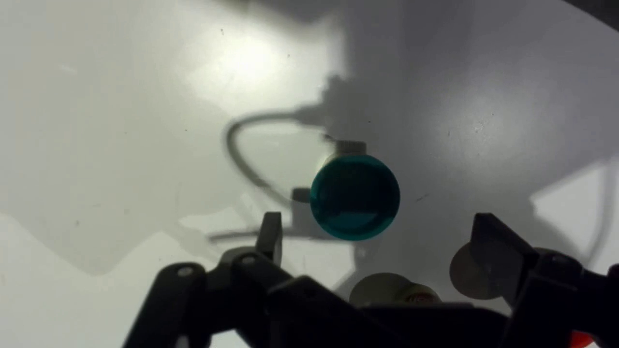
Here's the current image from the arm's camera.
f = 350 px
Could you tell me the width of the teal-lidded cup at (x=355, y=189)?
Somewhere near 0.051 metres.
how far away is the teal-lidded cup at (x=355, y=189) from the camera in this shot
0.203 metres, roughly.
